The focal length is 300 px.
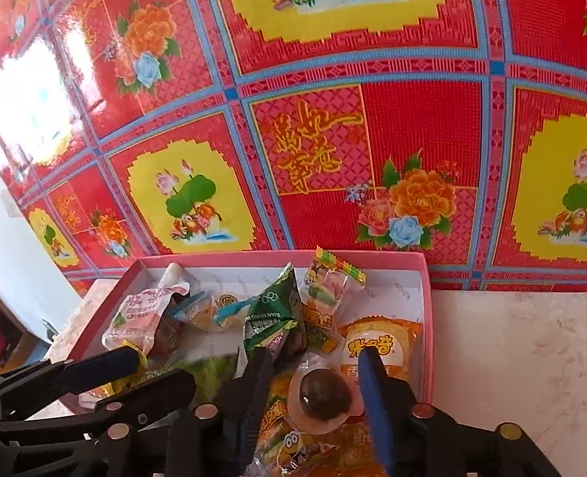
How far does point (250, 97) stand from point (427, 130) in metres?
0.101

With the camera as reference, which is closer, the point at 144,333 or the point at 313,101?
the point at 313,101

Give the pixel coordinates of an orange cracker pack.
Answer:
[377, 345]

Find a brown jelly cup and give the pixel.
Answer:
[324, 397]

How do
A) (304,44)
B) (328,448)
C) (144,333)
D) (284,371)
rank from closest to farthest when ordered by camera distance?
(328,448)
(304,44)
(284,371)
(144,333)

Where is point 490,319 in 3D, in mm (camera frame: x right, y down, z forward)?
(132, 51, 164)

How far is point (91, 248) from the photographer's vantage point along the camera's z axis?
1.025 ft

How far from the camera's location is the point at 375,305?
7.65 inches

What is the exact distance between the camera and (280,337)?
0.160 meters

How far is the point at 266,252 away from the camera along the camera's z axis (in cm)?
23.3

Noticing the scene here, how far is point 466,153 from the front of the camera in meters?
0.142

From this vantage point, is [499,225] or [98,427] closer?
[98,427]

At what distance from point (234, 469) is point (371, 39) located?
0.179m

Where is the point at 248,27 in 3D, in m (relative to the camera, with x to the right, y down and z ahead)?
(-0.027, -0.117, 0.133)

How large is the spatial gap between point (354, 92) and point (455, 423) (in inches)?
5.99

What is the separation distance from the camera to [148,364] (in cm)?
18.6

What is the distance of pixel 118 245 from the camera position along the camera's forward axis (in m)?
0.290

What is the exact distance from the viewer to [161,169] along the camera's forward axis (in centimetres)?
21.2

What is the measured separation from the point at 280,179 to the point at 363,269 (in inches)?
3.41
